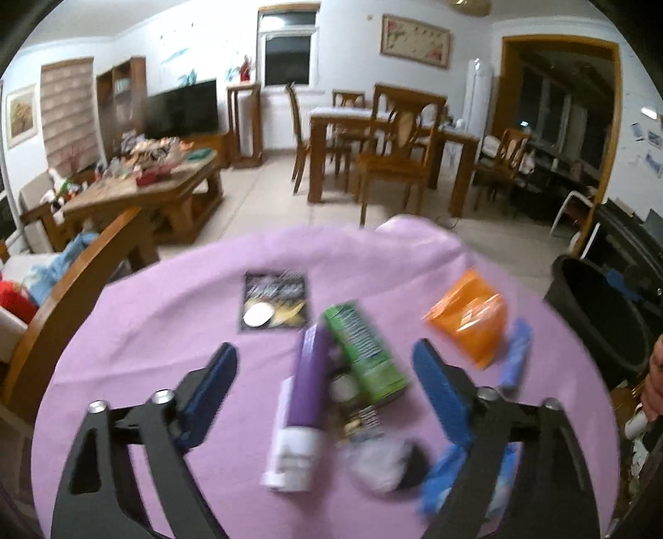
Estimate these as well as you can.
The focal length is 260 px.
The purple tube at <311, 367> measures 20 mm across.
Depth comparison of the TV at <187, 111> and the green carton at <381, 380>: the farther is the TV.
A string stretched from the purple tube at <311, 367> to the green carton at <381, 380> would measure 43 mm.
